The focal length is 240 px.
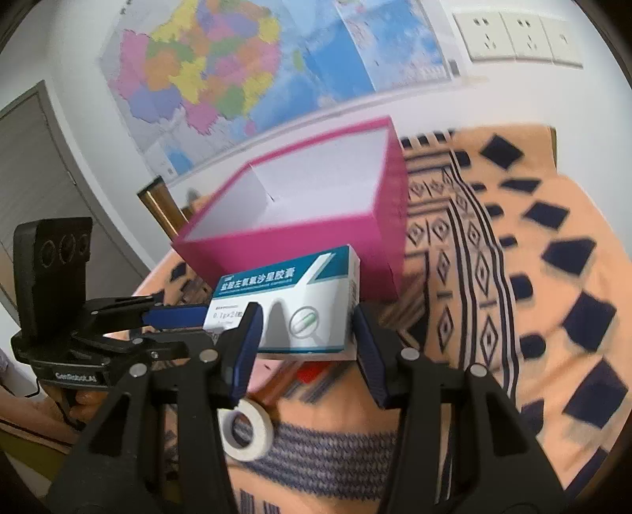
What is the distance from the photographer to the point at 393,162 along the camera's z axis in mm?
245

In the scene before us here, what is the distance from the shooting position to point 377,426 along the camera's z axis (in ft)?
0.446

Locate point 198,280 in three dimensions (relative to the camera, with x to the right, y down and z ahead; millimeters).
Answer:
(-200, 60, 417)

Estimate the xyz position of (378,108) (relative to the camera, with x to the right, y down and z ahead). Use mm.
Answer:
(121, -237, 350)

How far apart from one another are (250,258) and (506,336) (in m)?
0.253

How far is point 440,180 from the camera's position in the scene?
0.334 meters

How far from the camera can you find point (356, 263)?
14.0 centimetres

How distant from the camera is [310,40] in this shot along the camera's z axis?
0.981 feet

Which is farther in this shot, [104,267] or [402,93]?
[104,267]

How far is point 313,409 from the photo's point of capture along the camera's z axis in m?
0.169

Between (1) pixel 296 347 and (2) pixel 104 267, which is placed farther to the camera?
(2) pixel 104 267

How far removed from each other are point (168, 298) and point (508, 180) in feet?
2.067

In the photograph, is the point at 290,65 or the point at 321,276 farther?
the point at 290,65

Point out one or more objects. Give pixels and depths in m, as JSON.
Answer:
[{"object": "white tape roll", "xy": [247, 435], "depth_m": 0.165}, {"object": "orange patterned cloth", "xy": [514, 277], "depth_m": 0.165}, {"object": "open pink storage box", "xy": [296, 245], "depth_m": 0.208}]

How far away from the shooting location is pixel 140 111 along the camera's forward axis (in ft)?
1.778

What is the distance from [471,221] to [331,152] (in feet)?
0.804

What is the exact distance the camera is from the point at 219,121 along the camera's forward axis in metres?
0.485

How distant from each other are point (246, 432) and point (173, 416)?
4.42 inches
